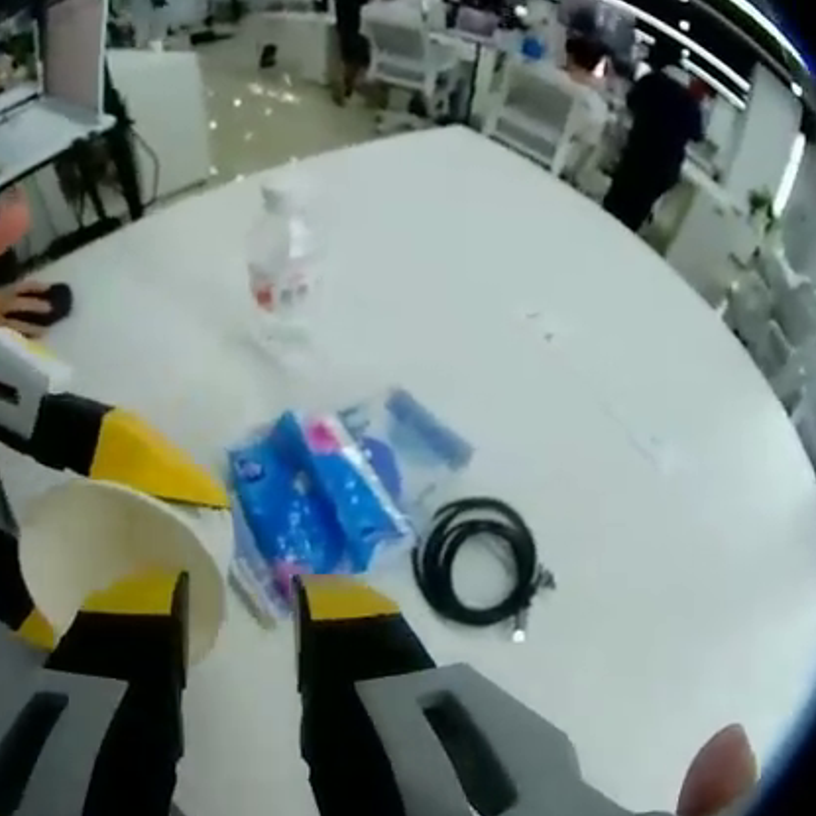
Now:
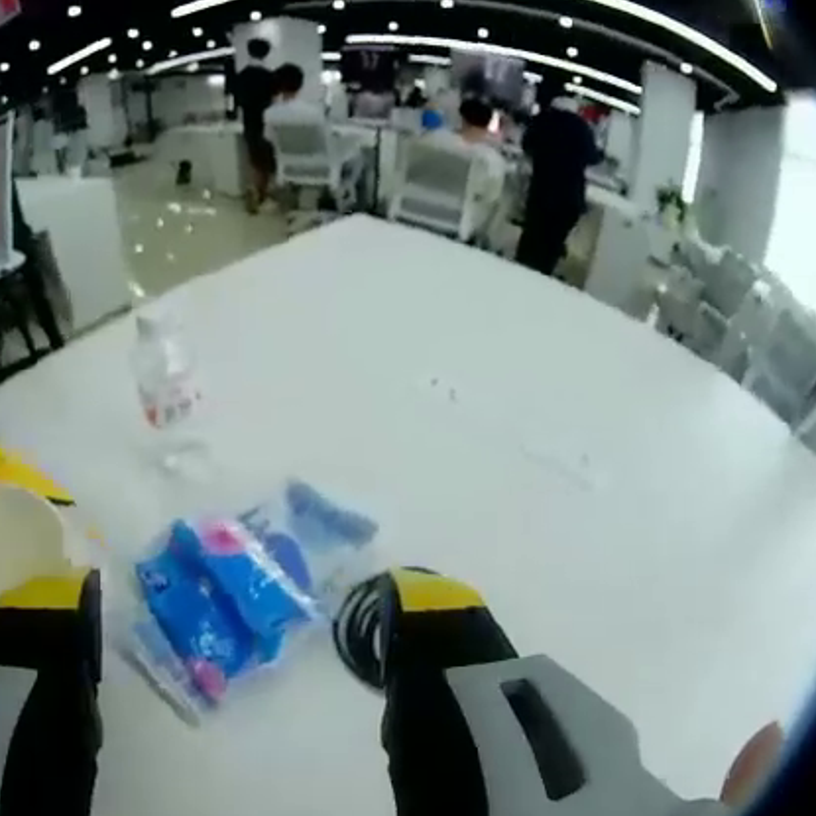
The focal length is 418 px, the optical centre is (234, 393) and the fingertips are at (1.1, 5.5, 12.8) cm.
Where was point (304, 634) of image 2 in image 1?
[395, 549]
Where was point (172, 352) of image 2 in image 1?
[296, 235]
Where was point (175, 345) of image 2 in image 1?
[301, 227]
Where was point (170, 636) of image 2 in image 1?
[257, 532]
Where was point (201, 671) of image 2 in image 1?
[285, 573]
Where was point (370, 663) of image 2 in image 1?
[444, 593]
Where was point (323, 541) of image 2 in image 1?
[420, 455]
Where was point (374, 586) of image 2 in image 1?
[460, 510]
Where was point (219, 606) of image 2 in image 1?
[314, 506]
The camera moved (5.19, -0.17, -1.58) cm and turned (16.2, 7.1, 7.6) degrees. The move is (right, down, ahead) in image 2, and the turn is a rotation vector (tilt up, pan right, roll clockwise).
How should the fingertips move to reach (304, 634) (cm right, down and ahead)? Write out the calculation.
Same point in image 1: (395, 549)
Lens distortion: too large to triangulate
Depth by eye: about 28.5 cm
Right of the camera: about 5.5 cm
Down from the camera: about 19.0 cm
Offset = (right, down, depth) - fingertips = (5.5, 19.0, 28.5) - (1.1, 5.5, 12.8) = (4.4, 13.5, 15.7) cm
Between the fingers? no
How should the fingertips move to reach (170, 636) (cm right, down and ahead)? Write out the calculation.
Same point in image 1: (257, 532)
Lens distortion: too large to triangulate
Depth by eye: about 27.3 cm
Right of the camera: about -4.9 cm
Down from the camera: about 18.3 cm
Offset = (right, down, depth) - fingertips = (-4.9, 18.3, 27.3) - (1.1, 5.5, 12.8) = (-6.0, 12.8, 14.5) cm
Between the fingers? no
